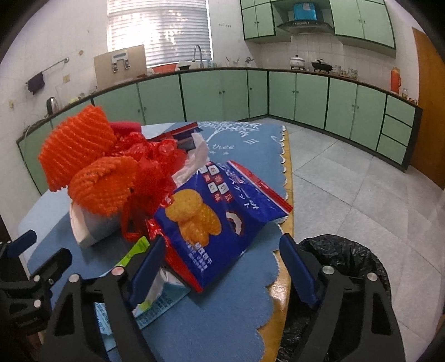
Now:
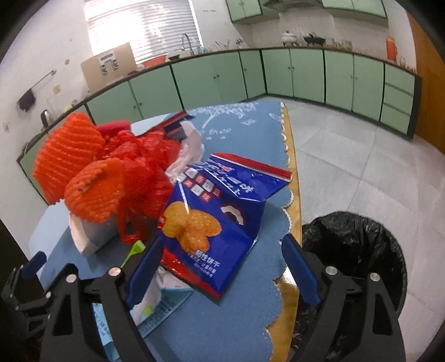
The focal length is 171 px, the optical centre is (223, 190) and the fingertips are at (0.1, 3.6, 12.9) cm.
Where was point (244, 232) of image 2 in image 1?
[237, 241]
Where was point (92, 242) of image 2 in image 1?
[92, 234]
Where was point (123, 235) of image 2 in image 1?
[124, 231]
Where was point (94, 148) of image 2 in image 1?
[106, 144]
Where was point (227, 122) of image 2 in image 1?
[230, 138]
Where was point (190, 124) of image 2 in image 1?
[199, 136]
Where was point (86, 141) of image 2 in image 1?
[99, 135]
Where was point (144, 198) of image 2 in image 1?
[150, 199]
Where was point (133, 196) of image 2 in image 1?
[141, 196]
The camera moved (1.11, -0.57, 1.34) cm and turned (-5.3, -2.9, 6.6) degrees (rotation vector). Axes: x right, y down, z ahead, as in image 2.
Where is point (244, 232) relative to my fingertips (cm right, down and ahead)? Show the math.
Same point in image 1: (237, 241)
Lens distortion: small
Without the rotation = (237, 241) rotated by (5.3, 2.9, -6.6) degrees = (250, 222)
Disparity in y = 222 - 232 = -10 px
Pixels from centre = 222 - 190 = 32 px
Depth = (focal length · move down - pixels from centre · move ahead) / disparity = (171 · (-0.57) - 32 · 1.34) / (-10) = (-97.47 - 42.88) / (-10) = -140.35 / (-10) = 14.0 cm
Right of the camera = (x - centre x) · depth / focal length = (244 - 223) · 14.0 / 171 = 1.7 cm
Down from the camera = (y - centre y) · depth / focal length = (232 - 190) · 14.0 / 171 = 3.4 cm
Offset = (right, down, depth) - fingertips = (1.7, 3.4, 14.0) - (0.1, 3.6, 12.9) = (1.6, -0.2, 1.1) cm
If I closed now, would that point be between the fingertips? maybe
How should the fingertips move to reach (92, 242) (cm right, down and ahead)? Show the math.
Same point in image 1: (92, 234)
Lens distortion: too large to triangulate
Estimated depth ≈ 13.4 cm
Right of the camera ≈ -13.6 cm
Down from the camera ≈ 5.4 cm
Offset = (right, down, depth) - fingertips = (-13.6, 5.4, 13.4) - (0.1, 3.6, 12.9) = (-13.7, 1.8, 0.5) cm
If I closed now, would that point be between the fingertips? no
